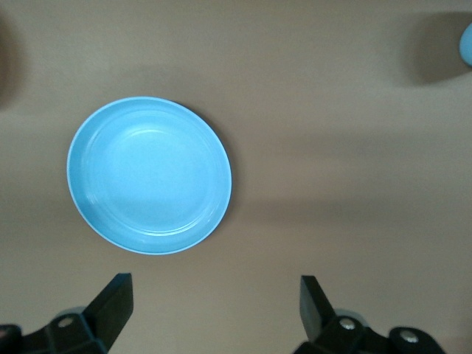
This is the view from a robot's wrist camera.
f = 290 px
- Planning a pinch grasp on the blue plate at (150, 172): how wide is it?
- 19.8 cm
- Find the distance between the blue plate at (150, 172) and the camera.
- 36.0 cm
